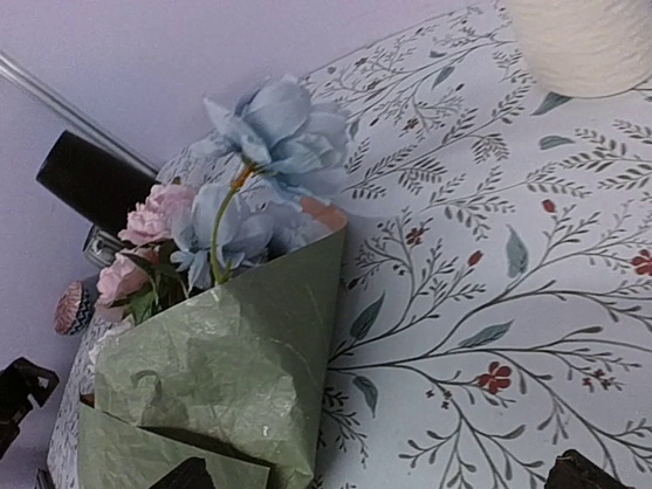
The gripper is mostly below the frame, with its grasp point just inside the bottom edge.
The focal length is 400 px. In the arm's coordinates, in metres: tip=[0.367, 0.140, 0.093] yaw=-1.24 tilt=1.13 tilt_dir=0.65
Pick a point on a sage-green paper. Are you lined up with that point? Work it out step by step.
Sage-green paper: at (219, 374)
Spot straight below the gripper: (491, 488)
Offset right in the picture ~ -0.103 m
Offset up in the picture ~ 0.055 m
Picture right, in the arm's axes = (cos(yaw), sin(yaw)) = (cos(-1.24), sin(-1.24)) = (0.325, -0.946)
Picture up, in the arm's axes = (-sin(yaw), cos(yaw)) = (0.946, 0.325)
Move = offset right * picture right + offset up * picture up = -0.103 * (0.325, -0.946) + 0.055 * (0.946, 0.325) = (0.019, 0.115) m
New position = tip + move = (0.367, 0.140) + (0.019, 0.115) = (0.386, 0.255) m
Distance to move = sqrt(0.019**2 + 0.115**2) = 0.117 m
Lined up (within 0.02 m)? 0.117 >= 0.02, so no
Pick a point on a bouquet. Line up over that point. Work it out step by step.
Bouquet: at (235, 403)
Spot straight below the gripper: (491, 488)
Offset right in the picture ~ -0.105 m
Offset up in the picture ~ 0.045 m
Picture right, in the arm's axes = (cos(yaw), sin(yaw)) = (cos(-1.24), sin(-1.24)) = (0.325, -0.946)
Picture up, in the arm's axes = (-sin(yaw), cos(yaw)) = (0.946, 0.325)
Move = offset right * picture right + offset up * picture up = -0.105 * (0.325, -0.946) + 0.045 * (0.946, 0.325) = (0.008, 0.114) m
New position = tip + move = (0.367, 0.140) + (0.008, 0.114) = (0.375, 0.254) m
Distance to move = sqrt(0.008**2 + 0.114**2) = 0.114 m
Lined up already (within 0.02 m)? 0.114 >= 0.02, so no
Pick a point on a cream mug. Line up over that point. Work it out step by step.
Cream mug: at (587, 47)
Spot straight below the gripper: (491, 488)
Offset right in the picture ~ 0.119 m
Offset up in the picture ~ 0.198 m
Picture right, in the arm's axes = (cos(yaw), sin(yaw)) = (cos(-1.24), sin(-1.24)) = (0.325, -0.946)
Picture up, in the arm's axes = (-sin(yaw), cos(yaw)) = (0.946, 0.325)
Move = offset right * picture right + offset up * picture up = 0.119 * (0.325, -0.946) + 0.198 * (0.946, 0.325) = (0.226, -0.048) m
New position = tip + move = (0.367, 0.140) + (0.226, -0.048) = (0.593, 0.092) m
Distance to move = sqrt(0.226**2 + (-0.048)**2) = 0.231 m
Lined up already (within 0.02 m)? 0.231 >= 0.02, so no
